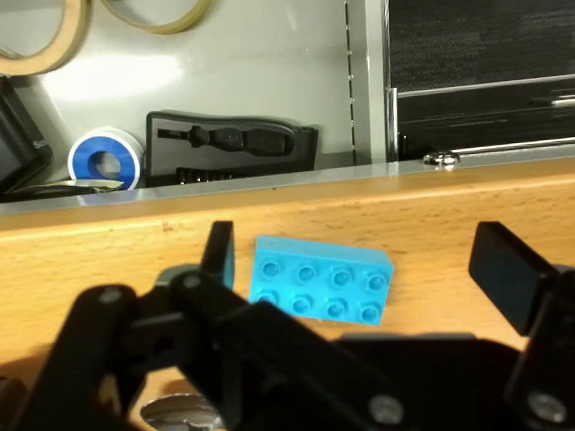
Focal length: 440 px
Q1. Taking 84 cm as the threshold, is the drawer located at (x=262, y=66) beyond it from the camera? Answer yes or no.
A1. no

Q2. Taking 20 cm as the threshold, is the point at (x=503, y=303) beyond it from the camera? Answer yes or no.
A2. no

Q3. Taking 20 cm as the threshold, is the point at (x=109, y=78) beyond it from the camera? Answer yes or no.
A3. yes

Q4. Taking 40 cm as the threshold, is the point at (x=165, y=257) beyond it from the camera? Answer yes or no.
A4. no

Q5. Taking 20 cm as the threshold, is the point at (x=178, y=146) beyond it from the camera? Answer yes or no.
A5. yes

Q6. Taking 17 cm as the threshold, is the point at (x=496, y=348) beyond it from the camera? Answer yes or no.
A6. no

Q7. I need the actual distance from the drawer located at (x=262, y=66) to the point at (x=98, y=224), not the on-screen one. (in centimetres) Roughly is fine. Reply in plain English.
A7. Going straight from the drawer located at (x=262, y=66) to the point at (x=98, y=224) covers 21 cm.

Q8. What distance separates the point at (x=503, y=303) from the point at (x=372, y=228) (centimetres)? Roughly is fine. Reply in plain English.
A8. A straight line from the point at (x=503, y=303) to the point at (x=372, y=228) would be 8 cm long.

